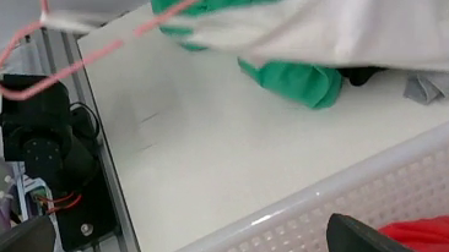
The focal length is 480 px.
Is the gray garment at 427,86 left or right of the robot hand? Right
How far is the gray garment at 427,86 in front of your fingers, counting only the gripper's forward direction? (in m) 0.291 m
How far does the arm still need to advance before the fingertips are even with the white cloth at 383,4? (in m) 0.281 m
How much do the fingers need to go left or right to get in line with the white cloth at 383,4? (in m) 0.160 m to the right
